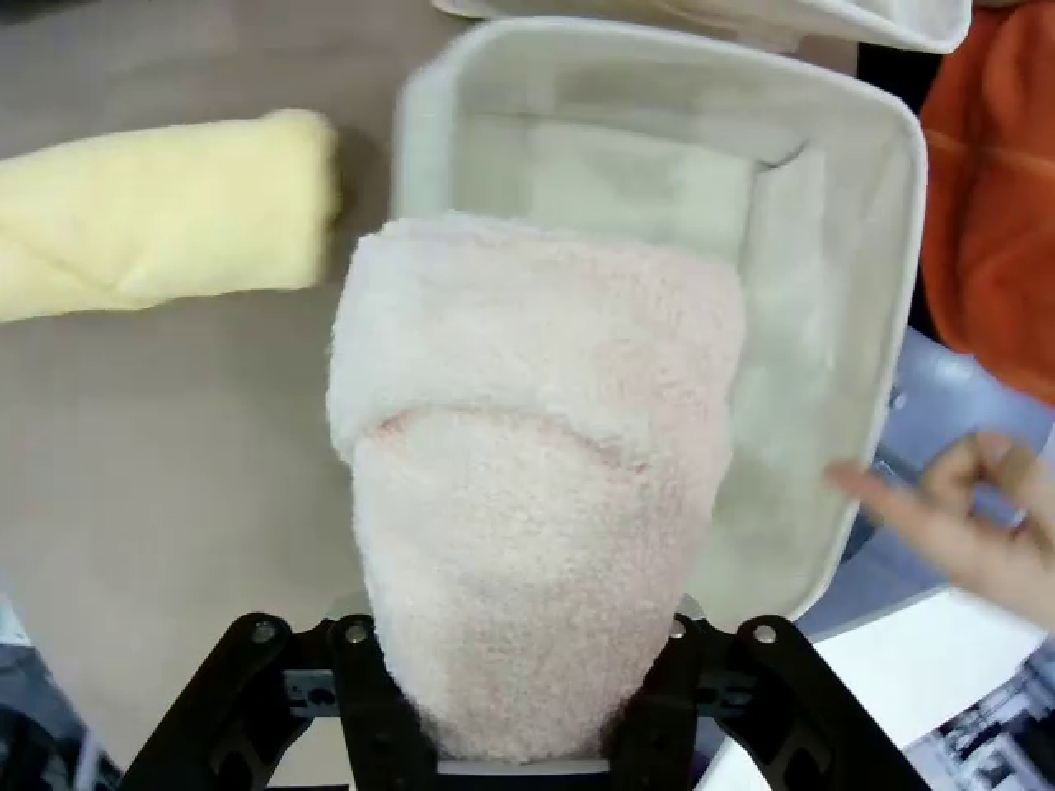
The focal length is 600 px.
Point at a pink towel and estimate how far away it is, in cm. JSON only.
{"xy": [536, 495], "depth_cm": 8.1}
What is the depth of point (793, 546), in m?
0.310
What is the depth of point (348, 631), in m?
0.100
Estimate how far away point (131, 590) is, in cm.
32.5
